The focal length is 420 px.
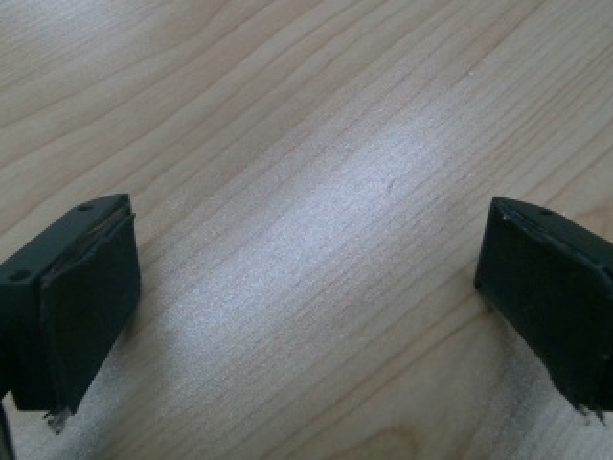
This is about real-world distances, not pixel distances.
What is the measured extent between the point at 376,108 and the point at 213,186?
5.5cm

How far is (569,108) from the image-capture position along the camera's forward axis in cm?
13.4

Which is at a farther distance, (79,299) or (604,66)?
(604,66)

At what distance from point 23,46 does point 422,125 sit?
0.421 feet

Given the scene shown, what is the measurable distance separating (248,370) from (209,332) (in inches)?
0.50

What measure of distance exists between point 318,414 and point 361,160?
68mm

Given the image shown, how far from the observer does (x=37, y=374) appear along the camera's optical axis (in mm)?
61

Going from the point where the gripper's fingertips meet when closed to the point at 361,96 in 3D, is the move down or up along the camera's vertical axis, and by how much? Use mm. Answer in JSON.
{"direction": "up", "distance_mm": 43}

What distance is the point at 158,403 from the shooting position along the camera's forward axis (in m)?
0.09

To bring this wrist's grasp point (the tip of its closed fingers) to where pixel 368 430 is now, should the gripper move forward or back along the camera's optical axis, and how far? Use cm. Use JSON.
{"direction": "back", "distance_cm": 2.0}

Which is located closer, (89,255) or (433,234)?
(89,255)

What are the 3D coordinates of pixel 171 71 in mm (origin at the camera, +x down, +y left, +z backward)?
(-50, 42, -128)

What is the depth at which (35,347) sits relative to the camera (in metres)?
0.06

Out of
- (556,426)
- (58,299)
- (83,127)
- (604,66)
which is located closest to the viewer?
(58,299)

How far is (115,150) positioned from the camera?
11.5 centimetres

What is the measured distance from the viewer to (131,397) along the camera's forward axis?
90 millimetres

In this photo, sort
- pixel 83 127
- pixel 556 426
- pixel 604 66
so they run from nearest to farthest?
pixel 556 426 → pixel 83 127 → pixel 604 66

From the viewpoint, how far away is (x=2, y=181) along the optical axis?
0.11m

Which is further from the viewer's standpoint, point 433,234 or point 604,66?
point 604,66

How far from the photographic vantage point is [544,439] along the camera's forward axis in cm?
9.4

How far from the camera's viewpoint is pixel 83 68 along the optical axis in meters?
0.13

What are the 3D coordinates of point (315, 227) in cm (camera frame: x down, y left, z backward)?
(-0.1, -0.2, -11.0)

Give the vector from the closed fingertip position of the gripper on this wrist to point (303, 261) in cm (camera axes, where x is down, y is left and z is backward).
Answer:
(0.6, 0.4, 0.6)

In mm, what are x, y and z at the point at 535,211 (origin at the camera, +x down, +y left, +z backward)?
(-4, -46, -86)

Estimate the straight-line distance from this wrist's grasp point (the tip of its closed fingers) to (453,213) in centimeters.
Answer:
3.7

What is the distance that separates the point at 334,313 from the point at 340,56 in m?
0.08
